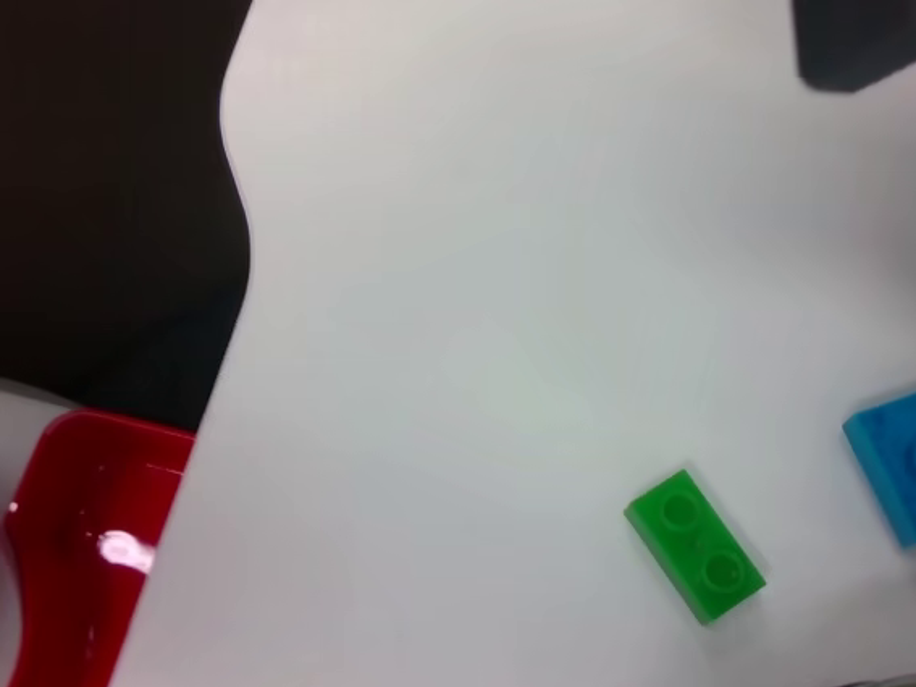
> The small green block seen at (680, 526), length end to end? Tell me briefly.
I'd put the small green block seen at (680, 526) at 3.2 centimetres.
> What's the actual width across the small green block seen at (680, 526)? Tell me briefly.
I'd say 1.8 centimetres.
